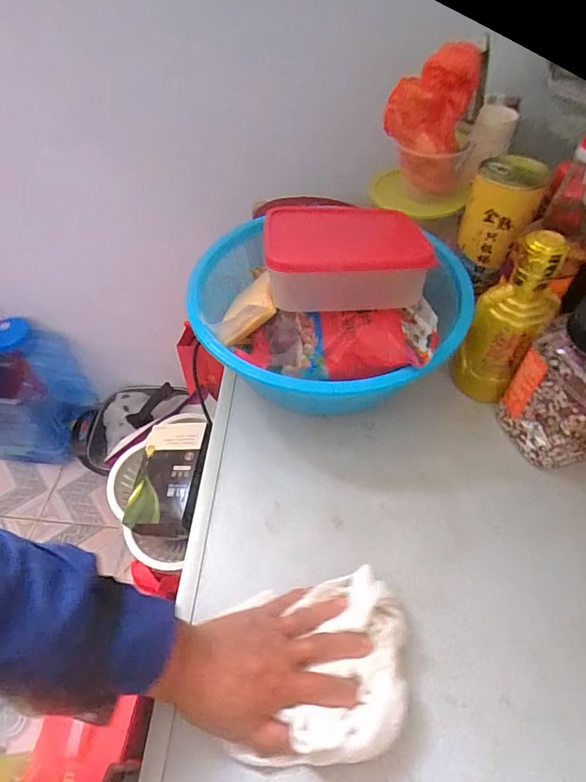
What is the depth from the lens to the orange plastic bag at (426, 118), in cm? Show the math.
Edges: (459, 41), (422, 192)
True size across the view ~ 20.2 cm
Size in the image = sqrt((459 - 422)**2 + (192 - 41)**2) = 155 px
Focal length ~ 450 px
Distance from the camera = focal length * true size / size in the image = 450 * 20.2 / 155 = 58.6 cm
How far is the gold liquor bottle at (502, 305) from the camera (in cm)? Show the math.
Edges: (563, 237), (461, 391)
True size across the view ~ 21.1 cm
Size in the image = sqrt((563 - 461)**2 + (391 - 237)**2) = 185 px
Distance from the camera = focal length * true size / size in the image = 450 * 21.1 / 185 = 51.3 cm
